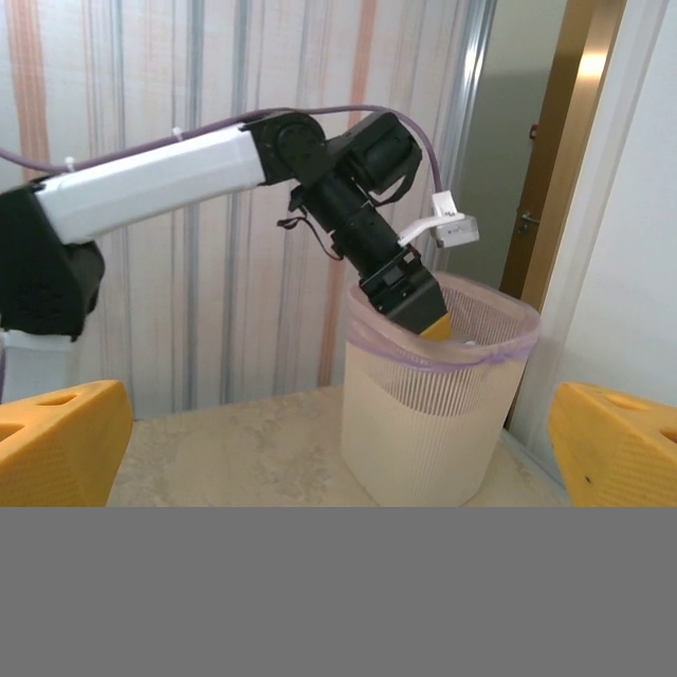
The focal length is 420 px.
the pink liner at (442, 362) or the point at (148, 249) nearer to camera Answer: The closer one is the pink liner at (442, 362).
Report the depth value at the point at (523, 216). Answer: Roughly 2.053 metres from the viewpoint.
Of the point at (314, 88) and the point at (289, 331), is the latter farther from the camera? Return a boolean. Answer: true
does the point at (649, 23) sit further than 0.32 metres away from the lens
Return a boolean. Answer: true
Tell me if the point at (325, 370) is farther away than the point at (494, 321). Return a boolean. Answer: true
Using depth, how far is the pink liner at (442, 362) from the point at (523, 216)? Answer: 1.780 metres
